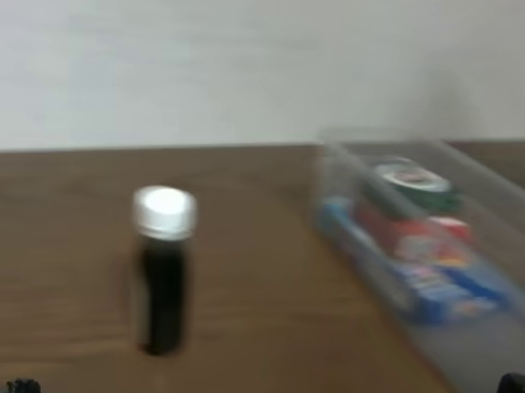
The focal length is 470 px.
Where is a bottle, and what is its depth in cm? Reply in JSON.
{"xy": [165, 204], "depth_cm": 28.1}
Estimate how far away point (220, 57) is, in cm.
58.8
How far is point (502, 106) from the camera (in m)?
0.830
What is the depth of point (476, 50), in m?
0.740
